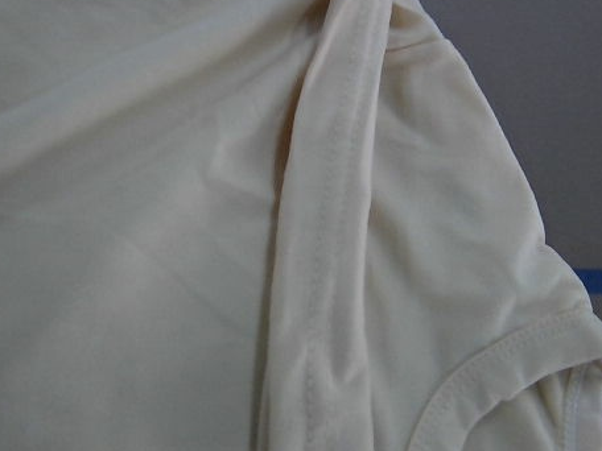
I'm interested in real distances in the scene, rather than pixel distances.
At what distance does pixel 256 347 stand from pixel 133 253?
0.047 metres

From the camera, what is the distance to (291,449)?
0.608ft

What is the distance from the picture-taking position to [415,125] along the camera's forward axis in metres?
0.235

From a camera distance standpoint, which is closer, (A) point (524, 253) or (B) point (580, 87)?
(A) point (524, 253)

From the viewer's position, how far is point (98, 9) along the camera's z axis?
0.204 metres

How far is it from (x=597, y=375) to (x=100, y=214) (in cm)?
18.5

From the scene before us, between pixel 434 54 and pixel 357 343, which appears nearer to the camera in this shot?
pixel 357 343

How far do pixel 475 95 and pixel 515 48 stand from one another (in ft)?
0.163

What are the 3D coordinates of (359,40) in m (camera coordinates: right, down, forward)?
(0.022, -0.069, 0.224)

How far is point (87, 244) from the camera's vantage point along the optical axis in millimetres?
179

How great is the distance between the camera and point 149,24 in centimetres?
20.6

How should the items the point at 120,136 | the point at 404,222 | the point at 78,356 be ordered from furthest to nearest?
the point at 404,222 > the point at 120,136 > the point at 78,356

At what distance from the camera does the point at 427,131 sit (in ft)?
0.769

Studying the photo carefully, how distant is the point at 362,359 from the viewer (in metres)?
0.200

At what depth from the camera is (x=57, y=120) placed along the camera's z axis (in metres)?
0.185

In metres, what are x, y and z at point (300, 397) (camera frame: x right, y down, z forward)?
(0.000, 0.052, 0.190)

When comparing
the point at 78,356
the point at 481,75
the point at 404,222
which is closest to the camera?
the point at 78,356

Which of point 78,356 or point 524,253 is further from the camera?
point 524,253

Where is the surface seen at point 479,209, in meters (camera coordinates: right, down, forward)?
(0.067, -0.006, 0.228)

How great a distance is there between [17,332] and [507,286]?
158 millimetres

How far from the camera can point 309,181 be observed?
0.207 m

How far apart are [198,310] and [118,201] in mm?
41

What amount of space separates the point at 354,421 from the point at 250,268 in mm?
57
